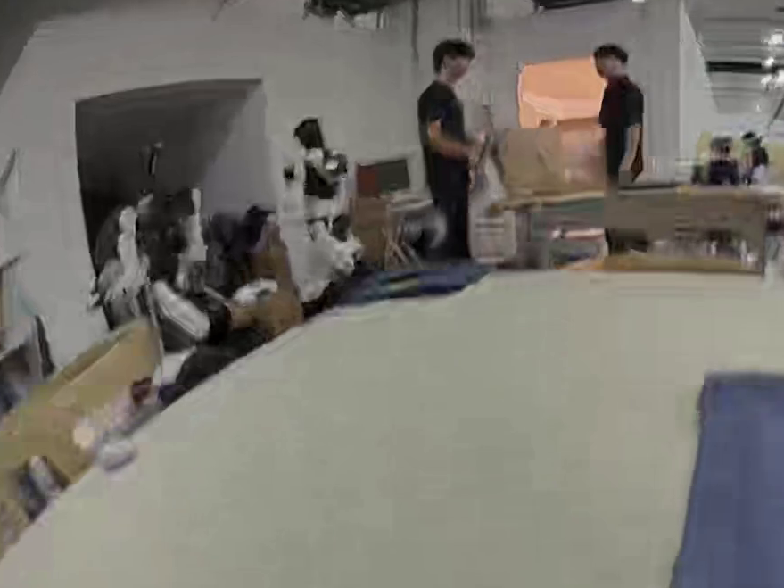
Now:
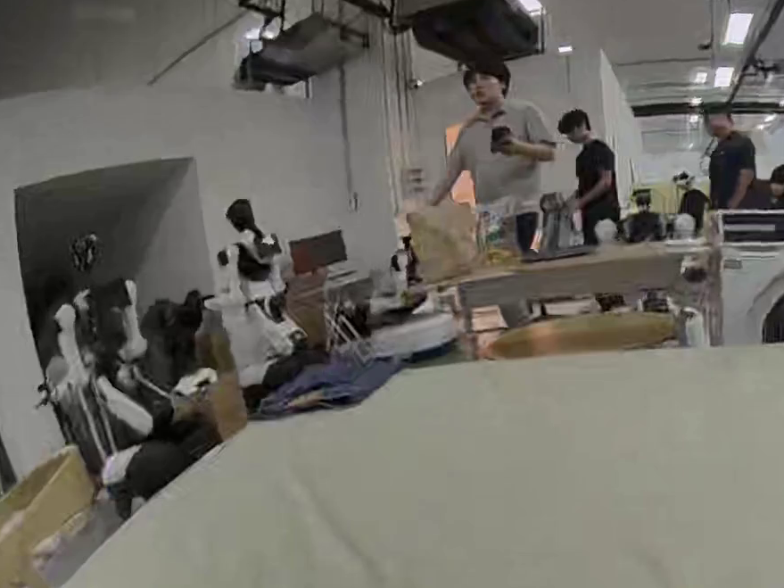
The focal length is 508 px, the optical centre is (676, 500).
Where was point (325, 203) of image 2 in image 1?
[391, 131]
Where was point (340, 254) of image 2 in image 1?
[404, 182]
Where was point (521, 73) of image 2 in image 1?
[597, 18]
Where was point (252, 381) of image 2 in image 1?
[311, 296]
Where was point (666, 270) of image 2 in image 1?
[749, 212]
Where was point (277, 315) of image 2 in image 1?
[341, 233]
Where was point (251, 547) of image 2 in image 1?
[356, 392]
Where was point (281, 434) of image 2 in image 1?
[371, 313]
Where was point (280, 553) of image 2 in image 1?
[392, 396]
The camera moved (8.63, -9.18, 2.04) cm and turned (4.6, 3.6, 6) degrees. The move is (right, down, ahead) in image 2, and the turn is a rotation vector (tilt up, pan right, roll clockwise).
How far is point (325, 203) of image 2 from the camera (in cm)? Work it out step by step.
Same point in image 1: (391, 131)
Lens distortion: too large to triangulate
Depth ~ 404.9 cm
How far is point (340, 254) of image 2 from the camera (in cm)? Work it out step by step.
Same point in image 1: (404, 182)
Lens distortion: too large to triangulate
Depth ~ 416.6 cm
